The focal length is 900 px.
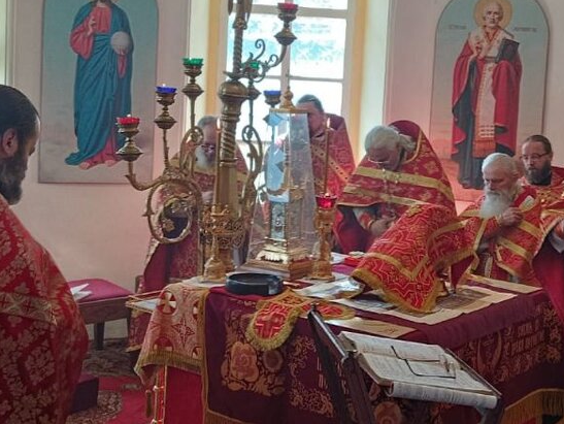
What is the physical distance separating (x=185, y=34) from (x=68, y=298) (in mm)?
5694

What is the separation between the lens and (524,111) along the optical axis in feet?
24.3

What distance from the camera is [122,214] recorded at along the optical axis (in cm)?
788

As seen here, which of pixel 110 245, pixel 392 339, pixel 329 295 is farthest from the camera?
pixel 110 245

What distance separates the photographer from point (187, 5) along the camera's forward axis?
7.85m

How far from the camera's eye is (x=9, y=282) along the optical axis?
232cm

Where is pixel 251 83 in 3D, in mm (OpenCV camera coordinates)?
(-121, -507, 3519)

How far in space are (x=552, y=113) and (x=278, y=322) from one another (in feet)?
16.4

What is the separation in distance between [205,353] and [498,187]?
2778 mm

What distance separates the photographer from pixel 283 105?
356 cm

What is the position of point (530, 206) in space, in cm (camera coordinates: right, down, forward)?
(148, -3, 537)

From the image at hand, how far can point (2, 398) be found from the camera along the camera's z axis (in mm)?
2383

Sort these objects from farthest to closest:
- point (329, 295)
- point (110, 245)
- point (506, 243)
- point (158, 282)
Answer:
point (110, 245) → point (158, 282) → point (506, 243) → point (329, 295)

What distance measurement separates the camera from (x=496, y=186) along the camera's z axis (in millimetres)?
5392

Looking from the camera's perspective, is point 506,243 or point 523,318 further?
point 506,243

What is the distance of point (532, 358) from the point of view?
346 centimetres

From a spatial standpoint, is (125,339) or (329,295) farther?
(125,339)

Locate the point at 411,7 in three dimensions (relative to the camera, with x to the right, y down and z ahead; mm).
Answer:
(1172, -1841, 8011)

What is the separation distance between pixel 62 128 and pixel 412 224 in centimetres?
478

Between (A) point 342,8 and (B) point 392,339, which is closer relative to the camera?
(B) point 392,339

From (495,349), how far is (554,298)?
6.50 ft

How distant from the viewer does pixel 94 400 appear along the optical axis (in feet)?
19.0

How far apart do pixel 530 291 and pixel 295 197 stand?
39.8 inches
